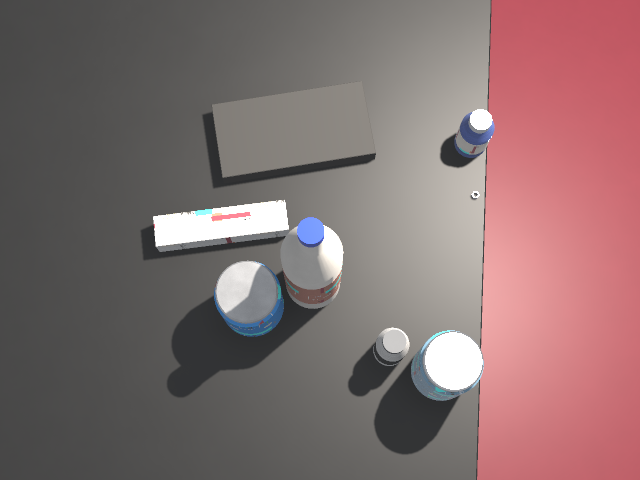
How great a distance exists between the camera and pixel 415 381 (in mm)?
1256

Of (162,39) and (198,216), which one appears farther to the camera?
(162,39)

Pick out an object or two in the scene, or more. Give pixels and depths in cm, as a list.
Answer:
- box (293, 132): 133.8 cm

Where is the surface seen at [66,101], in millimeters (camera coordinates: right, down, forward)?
(-371, -202, 1380)

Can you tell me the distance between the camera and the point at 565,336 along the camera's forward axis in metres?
2.123

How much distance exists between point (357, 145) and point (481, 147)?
0.569 feet

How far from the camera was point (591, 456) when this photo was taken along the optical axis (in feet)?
6.768

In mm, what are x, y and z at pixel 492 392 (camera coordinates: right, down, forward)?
(383, 338, 2095)

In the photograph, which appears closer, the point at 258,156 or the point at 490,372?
the point at 258,156

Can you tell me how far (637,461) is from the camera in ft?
6.760

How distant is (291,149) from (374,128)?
5.11 inches

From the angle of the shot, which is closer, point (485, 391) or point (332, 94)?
point (332, 94)

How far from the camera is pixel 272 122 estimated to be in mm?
1341

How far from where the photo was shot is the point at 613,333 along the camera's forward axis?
6.970ft

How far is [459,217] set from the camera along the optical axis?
4.394 feet

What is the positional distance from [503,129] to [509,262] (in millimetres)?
322

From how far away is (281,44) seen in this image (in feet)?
4.593

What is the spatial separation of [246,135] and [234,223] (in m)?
0.131
